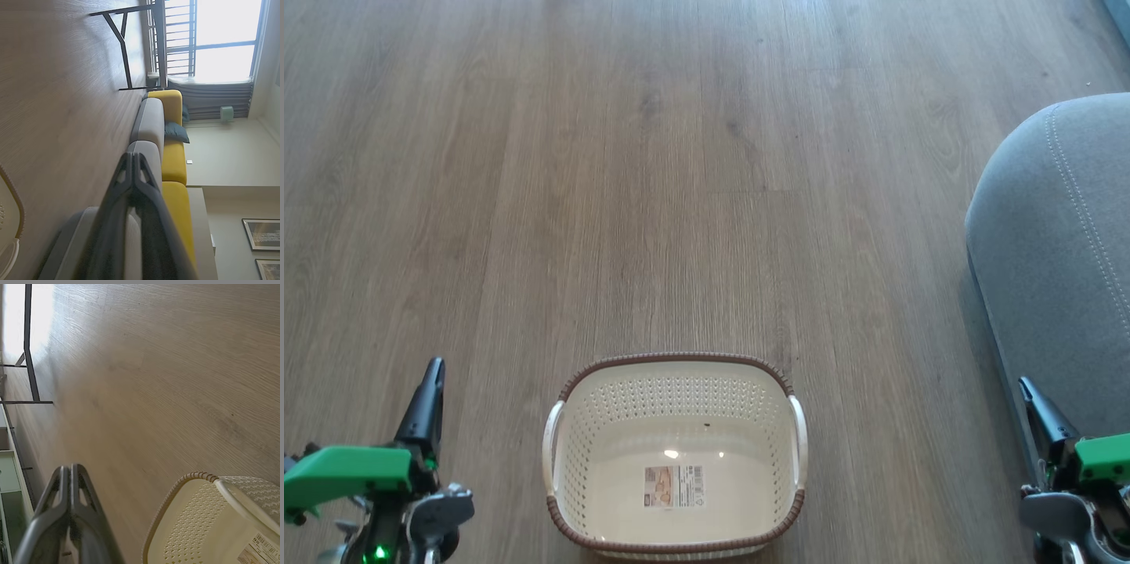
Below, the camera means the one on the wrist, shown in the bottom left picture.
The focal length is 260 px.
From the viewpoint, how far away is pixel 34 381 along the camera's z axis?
153.2 cm

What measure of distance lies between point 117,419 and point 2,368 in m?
2.836

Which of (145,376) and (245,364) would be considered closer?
(245,364)

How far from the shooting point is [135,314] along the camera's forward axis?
0.807m

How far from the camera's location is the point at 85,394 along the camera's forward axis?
1.125m

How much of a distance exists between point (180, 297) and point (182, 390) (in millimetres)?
216

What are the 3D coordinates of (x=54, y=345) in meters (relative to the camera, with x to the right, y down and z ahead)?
(-0.471, -0.447, 1.428)

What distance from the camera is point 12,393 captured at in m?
2.693

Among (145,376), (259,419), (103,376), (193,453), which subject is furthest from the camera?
(103,376)

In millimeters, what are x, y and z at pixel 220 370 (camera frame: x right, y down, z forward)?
(154, -107, 585)

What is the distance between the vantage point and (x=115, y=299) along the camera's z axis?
2.912 ft

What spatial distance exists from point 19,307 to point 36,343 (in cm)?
63.9

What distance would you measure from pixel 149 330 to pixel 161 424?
262mm

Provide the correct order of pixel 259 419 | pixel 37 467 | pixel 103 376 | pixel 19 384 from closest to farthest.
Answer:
pixel 259 419 < pixel 103 376 < pixel 37 467 < pixel 19 384

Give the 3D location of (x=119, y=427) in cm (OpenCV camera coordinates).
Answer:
(-6.7, 1.1, 90.3)

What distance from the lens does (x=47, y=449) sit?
1.659 metres

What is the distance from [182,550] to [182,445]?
23.5cm

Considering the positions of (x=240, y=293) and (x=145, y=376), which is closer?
(x=240, y=293)

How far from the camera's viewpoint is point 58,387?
1415 mm

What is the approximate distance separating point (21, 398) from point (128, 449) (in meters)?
1.788

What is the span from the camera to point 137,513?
839 millimetres

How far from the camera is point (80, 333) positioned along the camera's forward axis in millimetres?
1134

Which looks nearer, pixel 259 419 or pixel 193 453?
pixel 259 419
